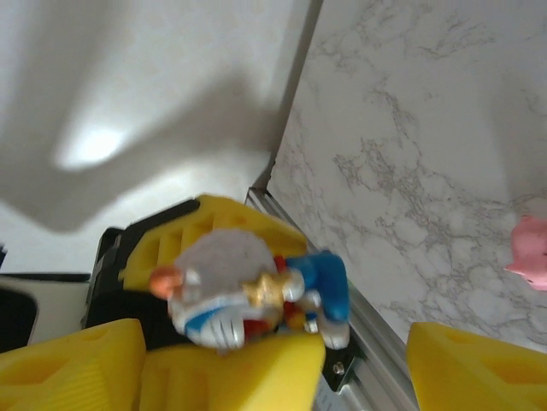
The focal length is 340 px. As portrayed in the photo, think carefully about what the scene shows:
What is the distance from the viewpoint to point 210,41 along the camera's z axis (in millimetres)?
543

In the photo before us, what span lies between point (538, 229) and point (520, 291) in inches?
2.10

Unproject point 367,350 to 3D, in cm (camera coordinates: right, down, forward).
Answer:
(10.0, 15.2, 35.8)

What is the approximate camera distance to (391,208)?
35.0 centimetres

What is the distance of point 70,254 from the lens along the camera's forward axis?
612mm

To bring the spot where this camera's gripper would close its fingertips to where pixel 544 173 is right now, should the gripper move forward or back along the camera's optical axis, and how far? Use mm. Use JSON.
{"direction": "forward", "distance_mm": 137}

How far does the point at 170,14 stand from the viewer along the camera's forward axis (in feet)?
1.66

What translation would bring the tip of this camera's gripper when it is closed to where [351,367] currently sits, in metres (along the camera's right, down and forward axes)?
(0.087, 0.142, 0.282)

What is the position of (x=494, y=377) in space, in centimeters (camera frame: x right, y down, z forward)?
(4.1, 3.1, 6.2)

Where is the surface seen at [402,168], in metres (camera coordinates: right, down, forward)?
(0.131, -0.041, 0.342)

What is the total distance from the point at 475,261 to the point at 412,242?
0.06 m

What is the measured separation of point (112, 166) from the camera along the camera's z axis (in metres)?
0.57

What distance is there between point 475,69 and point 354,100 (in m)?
0.16

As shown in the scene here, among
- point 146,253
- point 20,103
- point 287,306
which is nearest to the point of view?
point 287,306

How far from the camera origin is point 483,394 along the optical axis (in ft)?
0.20

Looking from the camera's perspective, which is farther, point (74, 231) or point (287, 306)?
point (74, 231)

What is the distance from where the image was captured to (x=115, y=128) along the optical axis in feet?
1.79

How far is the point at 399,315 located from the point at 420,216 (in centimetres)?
9.9

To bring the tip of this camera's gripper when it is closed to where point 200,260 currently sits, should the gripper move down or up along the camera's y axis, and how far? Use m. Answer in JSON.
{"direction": "up", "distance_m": 0.024}

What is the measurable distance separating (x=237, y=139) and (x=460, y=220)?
44.2 cm

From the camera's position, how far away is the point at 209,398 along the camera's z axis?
3.10 inches

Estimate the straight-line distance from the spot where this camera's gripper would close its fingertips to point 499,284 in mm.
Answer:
230

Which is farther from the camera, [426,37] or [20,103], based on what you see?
[20,103]

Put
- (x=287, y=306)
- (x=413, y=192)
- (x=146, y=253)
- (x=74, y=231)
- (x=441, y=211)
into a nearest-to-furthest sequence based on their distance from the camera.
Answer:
(x=287, y=306) < (x=146, y=253) < (x=441, y=211) < (x=413, y=192) < (x=74, y=231)

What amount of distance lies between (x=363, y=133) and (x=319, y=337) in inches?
14.02

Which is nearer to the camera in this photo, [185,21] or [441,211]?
[441,211]

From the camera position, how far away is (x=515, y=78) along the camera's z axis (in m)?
0.25
